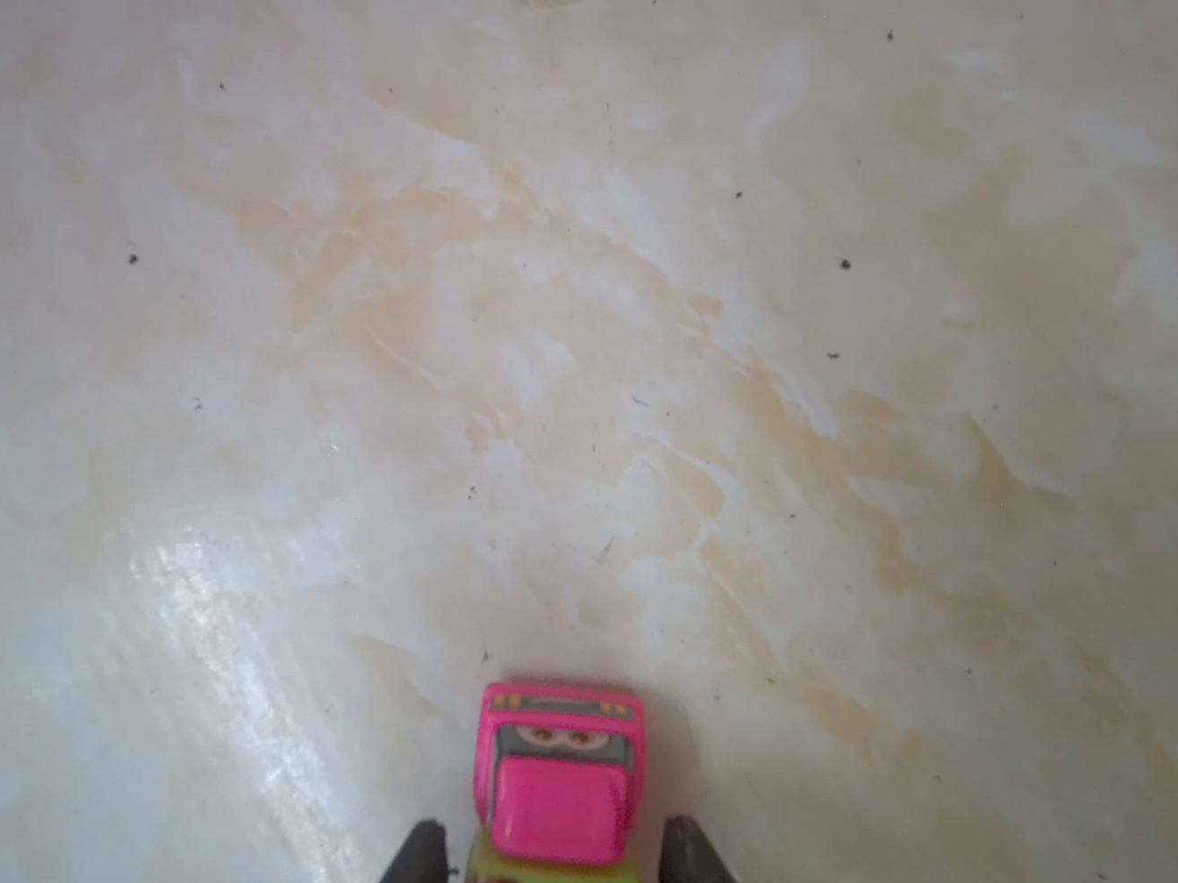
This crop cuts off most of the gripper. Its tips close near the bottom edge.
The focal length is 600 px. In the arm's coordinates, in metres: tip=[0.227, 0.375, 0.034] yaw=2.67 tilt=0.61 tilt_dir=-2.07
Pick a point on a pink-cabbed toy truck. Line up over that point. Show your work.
Pink-cabbed toy truck: pixel (553, 796)
Spot straight below the gripper: (550, 856)
Offset right in the image ≈ 0.000 m
Offset up in the image ≈ 0.010 m
Image right, in the arm's axes = (cos(yaw), sin(yaw)) = (cos(2.67), sin(2.67)) = (-0.891, 0.454)
Image up, in the arm's axes = (-sin(yaw), cos(yaw)) = (-0.454, -0.891)
Move = offset right · image right + offset up · image up = 0.000 · (-0.891, 0.454) + 0.010 · (-0.454, -0.891) = (-0.005, -0.009) m
Goal = tip + move = (0.227, 0.375) + (-0.005, -0.009) = (0.222, 0.366) m
Distance to move = √((-0.005)² + (-0.009)²) = 0.010 m
Lined up already (within 0.02 m)? 0.010 < 0.02, so yes
